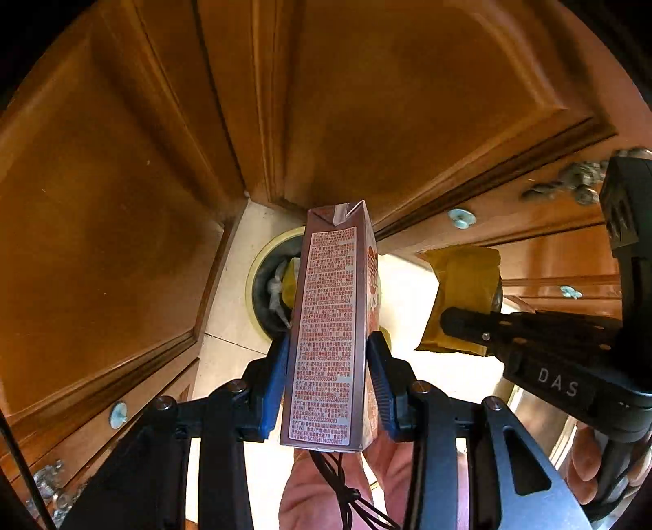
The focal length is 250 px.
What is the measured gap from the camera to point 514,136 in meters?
0.135

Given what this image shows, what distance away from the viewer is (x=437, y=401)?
0.228 ft

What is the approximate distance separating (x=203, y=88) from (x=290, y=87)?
8.7 centimetres

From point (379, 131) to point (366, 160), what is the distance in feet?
0.195

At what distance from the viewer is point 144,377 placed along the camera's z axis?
24.8 cm

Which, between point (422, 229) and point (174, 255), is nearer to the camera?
point (174, 255)

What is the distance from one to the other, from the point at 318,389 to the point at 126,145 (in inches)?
8.05

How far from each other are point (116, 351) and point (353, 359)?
0.832 feet

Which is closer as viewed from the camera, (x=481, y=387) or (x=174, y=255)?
(x=174, y=255)

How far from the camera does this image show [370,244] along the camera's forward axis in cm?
13.9

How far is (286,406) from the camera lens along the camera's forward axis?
0.103 metres

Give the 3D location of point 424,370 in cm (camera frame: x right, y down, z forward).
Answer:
(31.0, 29.3, 70.0)

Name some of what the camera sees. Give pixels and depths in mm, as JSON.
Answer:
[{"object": "strawberry milk carton", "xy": [326, 325], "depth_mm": 116}]

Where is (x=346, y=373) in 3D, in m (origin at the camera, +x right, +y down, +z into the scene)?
(0.009, 0.041, 0.102)

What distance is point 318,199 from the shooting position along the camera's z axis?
1.519 feet

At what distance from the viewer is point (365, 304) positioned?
0.115 metres

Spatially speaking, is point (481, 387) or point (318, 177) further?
point (481, 387)

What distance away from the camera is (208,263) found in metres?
0.461
